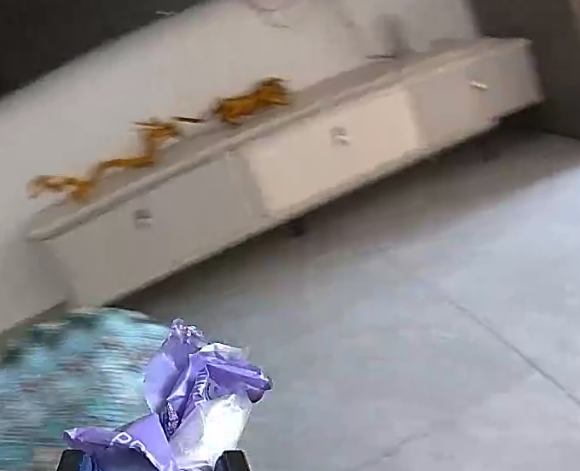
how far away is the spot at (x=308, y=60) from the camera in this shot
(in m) Estimated at 1.815 m.
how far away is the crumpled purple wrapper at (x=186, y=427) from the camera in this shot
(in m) Estimated at 0.119 m.
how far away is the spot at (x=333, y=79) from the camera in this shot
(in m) Estimated at 1.808 m.
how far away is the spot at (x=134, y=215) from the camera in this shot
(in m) Estimated at 1.450 m.
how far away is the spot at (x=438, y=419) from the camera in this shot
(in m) Estimated at 0.848 m.
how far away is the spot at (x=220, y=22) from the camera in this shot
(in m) Estimated at 1.681 m.
